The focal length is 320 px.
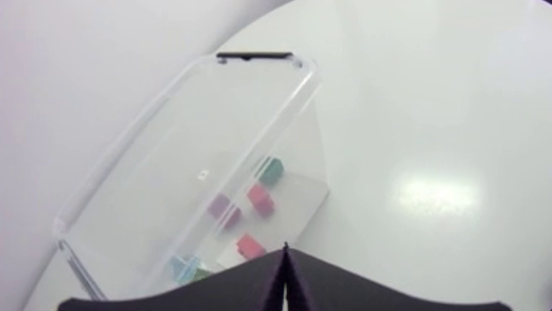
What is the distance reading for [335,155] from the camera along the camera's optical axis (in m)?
0.441

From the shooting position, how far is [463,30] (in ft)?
1.765

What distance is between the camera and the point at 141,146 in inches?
13.71

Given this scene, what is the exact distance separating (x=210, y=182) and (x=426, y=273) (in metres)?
0.294

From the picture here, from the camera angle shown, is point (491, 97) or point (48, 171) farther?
point (48, 171)

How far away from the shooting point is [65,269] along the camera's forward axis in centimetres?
48.6

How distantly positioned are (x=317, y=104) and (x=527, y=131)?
13.25 inches

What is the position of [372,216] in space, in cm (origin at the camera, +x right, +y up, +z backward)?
(11.2, -7.1, -35.9)

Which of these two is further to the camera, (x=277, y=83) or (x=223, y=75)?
(x=223, y=75)

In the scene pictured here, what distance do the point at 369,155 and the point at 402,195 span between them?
0.259ft

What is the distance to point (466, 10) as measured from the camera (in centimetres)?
58.3

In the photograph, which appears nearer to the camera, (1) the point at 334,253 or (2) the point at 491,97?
(1) the point at 334,253

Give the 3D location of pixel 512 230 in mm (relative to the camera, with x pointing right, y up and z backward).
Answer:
(260, -80, -276)

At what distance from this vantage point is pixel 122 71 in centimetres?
63.8

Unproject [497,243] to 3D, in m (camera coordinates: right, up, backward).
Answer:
(0.237, -0.092, -0.276)

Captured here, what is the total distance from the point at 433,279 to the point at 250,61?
11.83 inches

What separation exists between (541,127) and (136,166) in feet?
1.753

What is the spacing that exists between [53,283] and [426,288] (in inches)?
24.59

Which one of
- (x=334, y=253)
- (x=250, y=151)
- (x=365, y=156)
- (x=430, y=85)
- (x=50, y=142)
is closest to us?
(x=250, y=151)

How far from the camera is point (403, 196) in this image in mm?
359

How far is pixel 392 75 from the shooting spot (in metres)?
0.514

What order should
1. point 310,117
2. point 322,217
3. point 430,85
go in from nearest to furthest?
1. point 310,117
2. point 322,217
3. point 430,85

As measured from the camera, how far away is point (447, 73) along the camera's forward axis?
0.473 m
